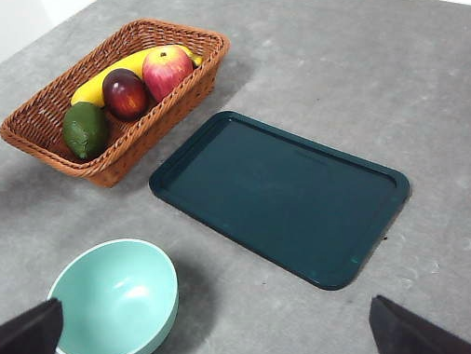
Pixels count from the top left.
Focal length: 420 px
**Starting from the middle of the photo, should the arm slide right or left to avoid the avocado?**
right

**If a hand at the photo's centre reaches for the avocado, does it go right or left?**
left

